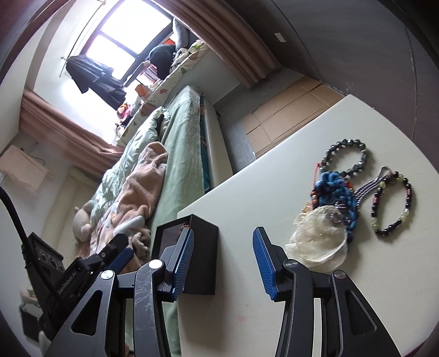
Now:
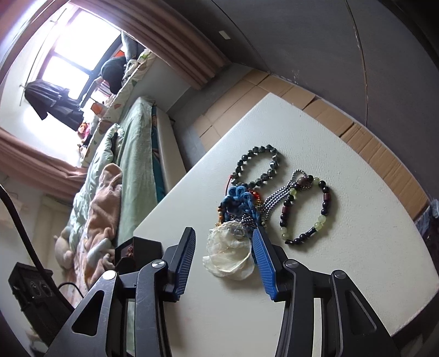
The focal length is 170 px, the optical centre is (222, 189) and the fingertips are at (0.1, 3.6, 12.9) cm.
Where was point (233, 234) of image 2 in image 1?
[330, 220]
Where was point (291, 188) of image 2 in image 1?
[381, 181]
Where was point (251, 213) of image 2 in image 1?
[347, 200]
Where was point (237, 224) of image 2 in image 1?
[334, 209]
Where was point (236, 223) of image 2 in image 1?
[333, 208]
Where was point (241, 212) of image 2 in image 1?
[333, 200]
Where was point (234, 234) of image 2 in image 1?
[331, 219]
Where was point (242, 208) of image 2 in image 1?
[335, 194]
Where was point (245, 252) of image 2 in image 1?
[339, 240]
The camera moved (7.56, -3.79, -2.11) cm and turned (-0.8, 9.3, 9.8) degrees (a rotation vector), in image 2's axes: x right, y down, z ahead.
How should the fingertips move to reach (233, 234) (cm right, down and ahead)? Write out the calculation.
Match in image 1: (330, 220)
Lens distortion: too large to triangulate
Depth by eye ≈ 18.4 cm
Right of the camera ≈ 1.3 cm
Down from the camera ≈ 5.1 cm
Offset = (right, down, depth) - fingertips = (1.3, 5.1, 18.4) - (0.1, 3.6, 12.9) = (1.2, 1.5, 5.5) cm
Would closing now pinch that exact spot? no
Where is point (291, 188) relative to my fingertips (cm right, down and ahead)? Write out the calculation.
Match in image 1: (381, 181)
Lens distortion: too large to triangulate
Depth by eye ≈ 17.2 cm
Right of the camera ≈ 7.5 cm
Down from the camera ≈ -0.1 cm
Offset = (right, down, depth) - fingertips = (7.5, -0.1, 17.2) - (0.1, 3.6, 12.9) = (7.4, -3.7, 4.3) cm
Would closing now pinch that exact spot? no
